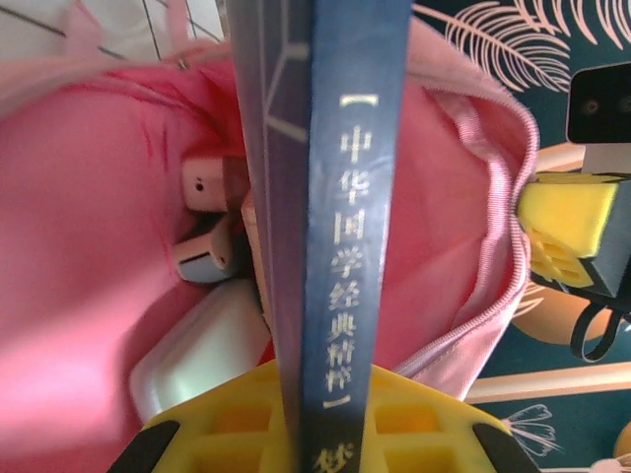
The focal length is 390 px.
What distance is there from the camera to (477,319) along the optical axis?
0.183 metres

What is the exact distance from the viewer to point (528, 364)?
639 millimetres

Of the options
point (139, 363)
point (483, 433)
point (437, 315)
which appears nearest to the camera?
point (483, 433)

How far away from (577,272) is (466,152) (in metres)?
0.077

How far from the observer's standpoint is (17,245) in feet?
0.664

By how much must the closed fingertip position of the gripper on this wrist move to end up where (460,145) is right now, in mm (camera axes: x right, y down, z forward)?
(66, -77, 85)

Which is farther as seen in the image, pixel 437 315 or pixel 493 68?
pixel 493 68

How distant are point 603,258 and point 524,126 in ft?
0.224

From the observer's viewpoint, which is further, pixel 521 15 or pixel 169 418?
pixel 521 15

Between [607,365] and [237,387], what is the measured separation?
2.416 ft

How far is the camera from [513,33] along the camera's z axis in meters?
0.581

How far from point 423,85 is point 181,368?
221 mm

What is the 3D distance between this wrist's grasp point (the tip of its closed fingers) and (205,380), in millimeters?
204

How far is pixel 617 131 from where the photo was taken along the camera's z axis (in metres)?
0.212

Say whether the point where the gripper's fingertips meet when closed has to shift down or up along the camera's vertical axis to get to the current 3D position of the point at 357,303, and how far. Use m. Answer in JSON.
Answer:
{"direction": "up", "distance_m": 0.026}

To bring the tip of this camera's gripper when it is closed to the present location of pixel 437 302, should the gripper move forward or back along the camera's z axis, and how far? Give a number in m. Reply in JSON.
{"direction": "forward", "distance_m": 0.103}

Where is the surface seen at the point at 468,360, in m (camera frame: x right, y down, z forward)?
(0.076, 0.060, 0.190)

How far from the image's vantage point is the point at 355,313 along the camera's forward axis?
0.050m

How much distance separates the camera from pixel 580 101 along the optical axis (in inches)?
8.85

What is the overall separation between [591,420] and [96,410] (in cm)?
72.7

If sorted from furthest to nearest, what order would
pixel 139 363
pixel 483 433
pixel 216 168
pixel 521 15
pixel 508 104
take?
pixel 521 15 > pixel 216 168 > pixel 139 363 > pixel 508 104 > pixel 483 433

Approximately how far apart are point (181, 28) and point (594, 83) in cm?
46.7

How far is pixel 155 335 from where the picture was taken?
11.26 inches

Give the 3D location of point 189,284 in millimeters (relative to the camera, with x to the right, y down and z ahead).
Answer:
(-110, 40, 346)

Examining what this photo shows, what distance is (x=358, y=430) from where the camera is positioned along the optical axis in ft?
0.187

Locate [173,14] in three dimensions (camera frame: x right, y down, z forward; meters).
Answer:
(-0.176, -0.281, 0.484)

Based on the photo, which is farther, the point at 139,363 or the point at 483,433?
the point at 139,363
